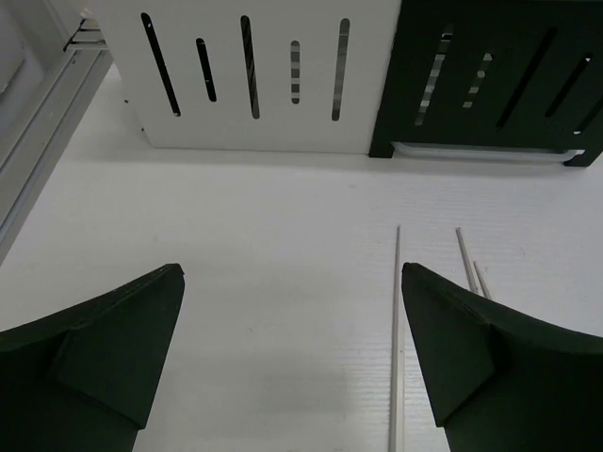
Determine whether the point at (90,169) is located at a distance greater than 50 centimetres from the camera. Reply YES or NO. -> NO.
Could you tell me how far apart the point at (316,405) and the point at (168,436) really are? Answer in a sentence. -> The distance separating the point at (316,405) and the point at (168,436) is roughly 7.9 centimetres.
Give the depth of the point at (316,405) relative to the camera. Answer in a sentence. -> The camera is separated from the point at (316,405) by 20.1 centimetres.
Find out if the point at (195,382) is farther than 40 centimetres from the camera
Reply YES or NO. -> NO.
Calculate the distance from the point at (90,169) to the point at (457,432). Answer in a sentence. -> A straight line from the point at (90,169) to the point at (457,432) would be 31.1 centimetres long.
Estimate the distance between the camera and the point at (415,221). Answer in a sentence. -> In camera coordinates, the point at (415,221) has a depth of 27.0 centimetres.
